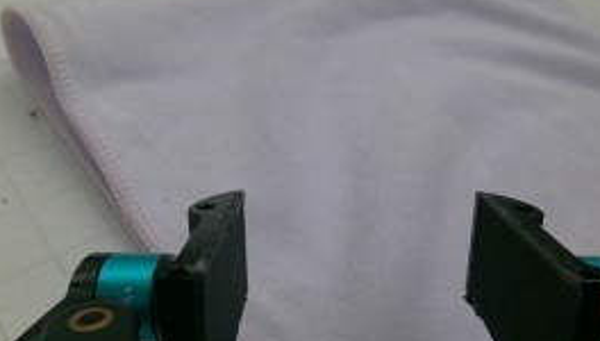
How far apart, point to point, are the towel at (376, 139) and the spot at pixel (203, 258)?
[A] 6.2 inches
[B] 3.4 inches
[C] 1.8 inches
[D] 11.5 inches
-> [A]
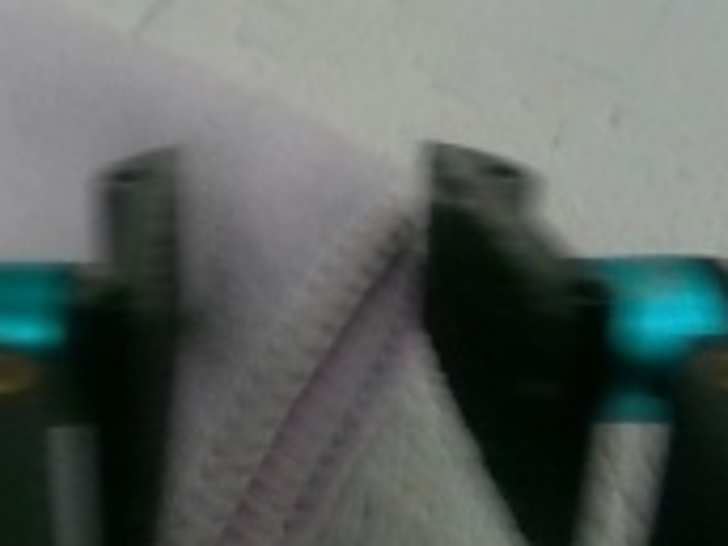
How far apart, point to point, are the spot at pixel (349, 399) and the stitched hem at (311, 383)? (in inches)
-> 0.2 inches
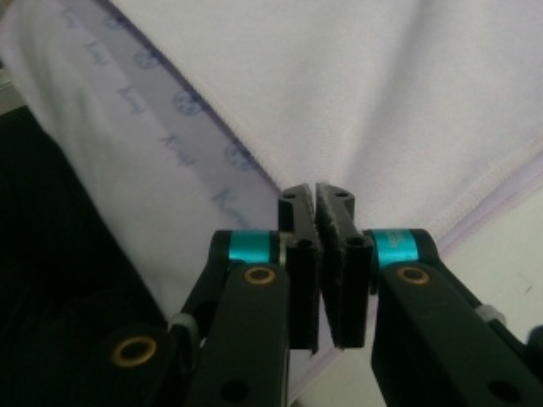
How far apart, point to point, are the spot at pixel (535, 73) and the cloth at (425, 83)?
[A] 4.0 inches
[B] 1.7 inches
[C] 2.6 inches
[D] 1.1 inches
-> [C]
